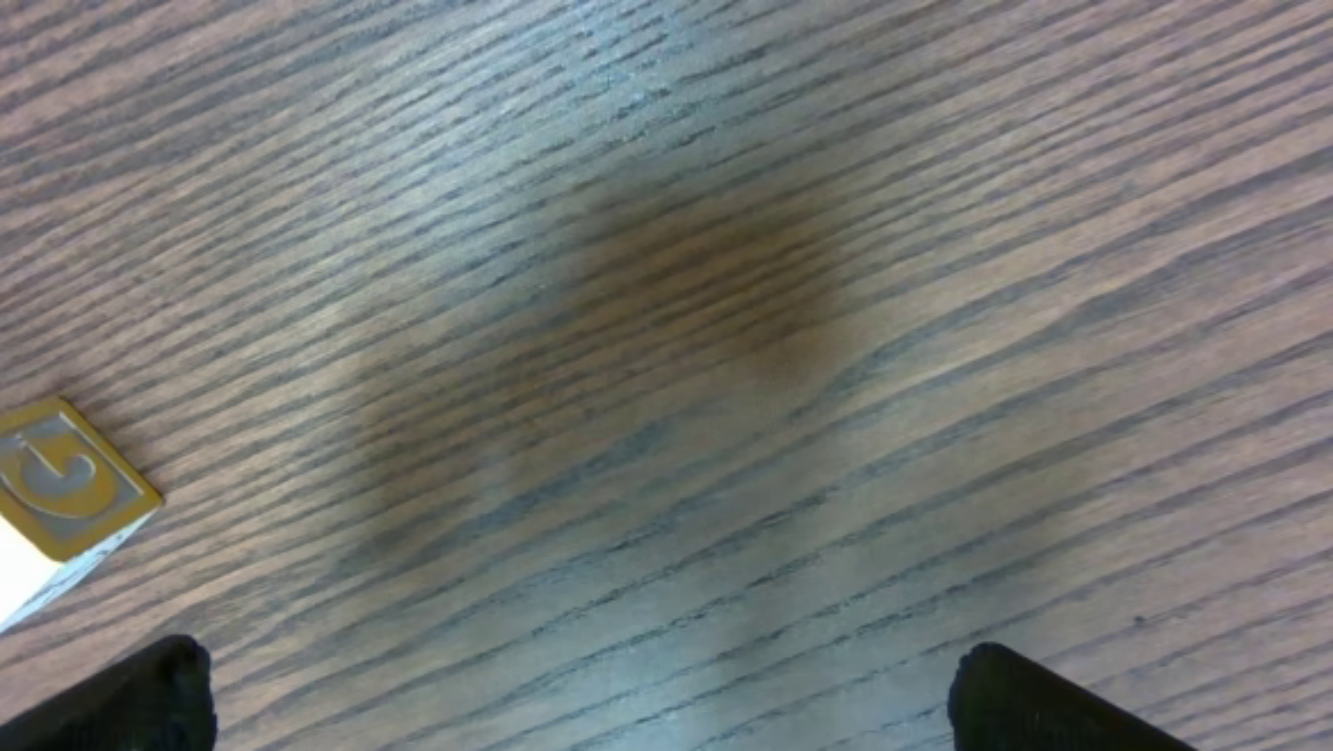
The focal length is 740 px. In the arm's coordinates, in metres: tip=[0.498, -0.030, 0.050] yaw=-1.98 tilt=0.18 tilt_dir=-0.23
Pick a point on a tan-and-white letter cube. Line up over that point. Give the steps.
Tan-and-white letter cube: at (17, 498)
Going straight down, the gripper lands at: (609, 518)
Error right in the picture: about -0.101 m
Error up in the picture: about 0.011 m
Picture right, in the arm's axes = (cos(yaw), sin(yaw)) = (cos(-1.98), sin(-1.98)) = (-0.398, -0.917)
Picture up, in the arm's axes = (-sin(yaw), cos(yaw)) = (0.917, -0.398)
Move = error right * picture right + error up * picture up = -0.101 * (-0.398, -0.917) + 0.011 * (0.917, -0.398) = (0.050, 0.088) m
New position = tip + move = (0.498, -0.030) + (0.050, 0.088) = (0.548, 0.058) m
Distance to move = sqrt(0.050^2 + 0.088^2) = 0.101 m
Lined up already (within 0.02 m)? 0.101 >= 0.02, so no
